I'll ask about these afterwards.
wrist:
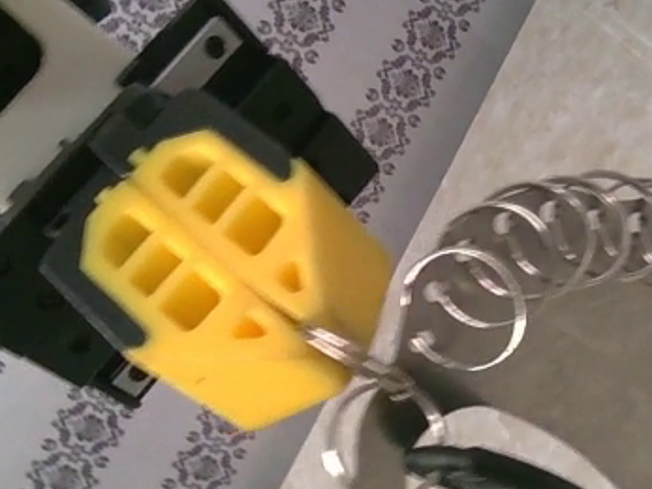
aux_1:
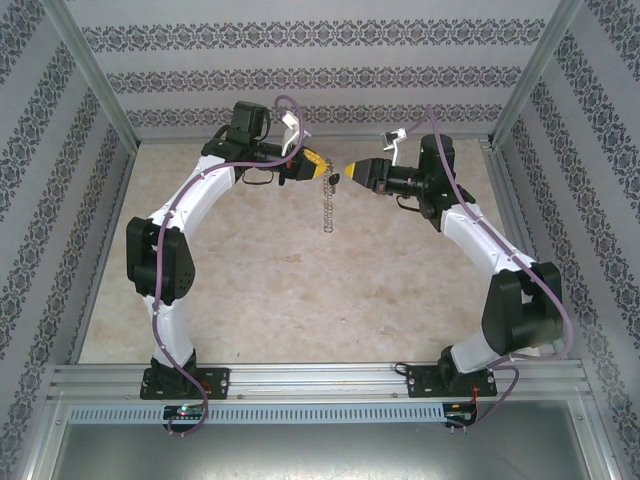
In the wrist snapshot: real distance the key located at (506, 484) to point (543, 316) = 4 cm
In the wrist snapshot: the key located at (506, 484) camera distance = 12 cm
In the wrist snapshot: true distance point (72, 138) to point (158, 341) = 7 cm
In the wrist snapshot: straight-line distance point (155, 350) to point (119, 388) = 8 cm
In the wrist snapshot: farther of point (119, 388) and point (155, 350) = point (119, 388)
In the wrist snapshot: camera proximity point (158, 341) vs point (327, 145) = point (158, 341)
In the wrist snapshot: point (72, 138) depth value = 19 cm
